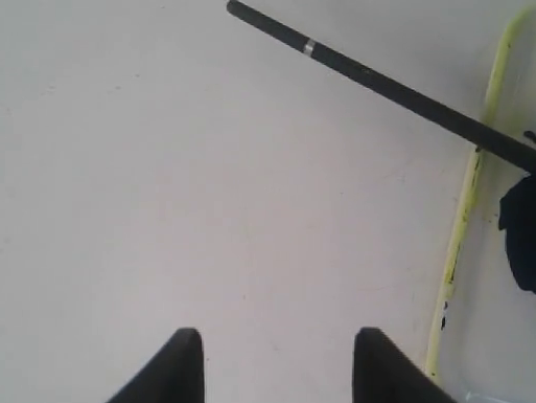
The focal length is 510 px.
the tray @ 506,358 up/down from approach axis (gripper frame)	down by 0.108 m
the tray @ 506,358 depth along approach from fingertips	0.160 m
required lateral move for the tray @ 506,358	right
